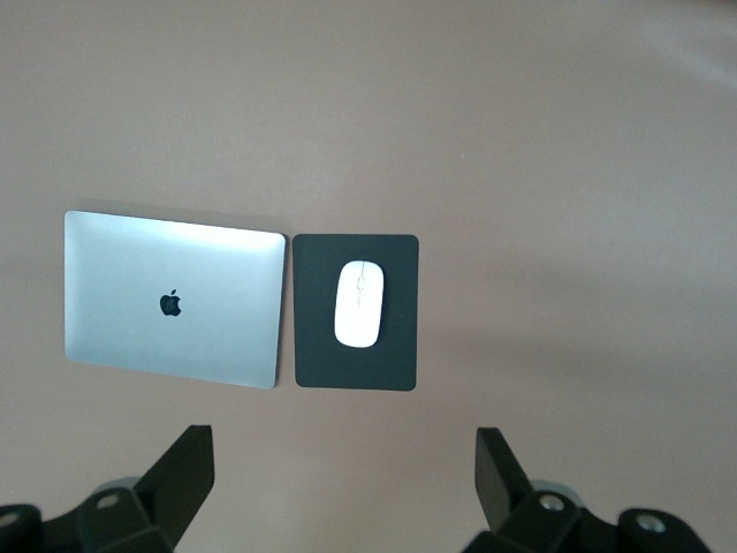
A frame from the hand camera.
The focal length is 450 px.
Q1. If the image were flipped left-to-right, on which side of the white mouse would the silver laptop be, right or left?
Options: left | right
A1. right

Q2. Which side of the silver laptop, left or right in the camera view, faces away from the white mouse?
Options: right | left
A2. left

Q3. Held up at the same distance, which would hide a larger area of the wall behind it, the silver laptop or the white mouse?
Options: the silver laptop | the white mouse
A3. the silver laptop

Q4. Is this statement false or true: the silver laptop is smaller than the white mouse in real life?
Options: false | true
A4. false

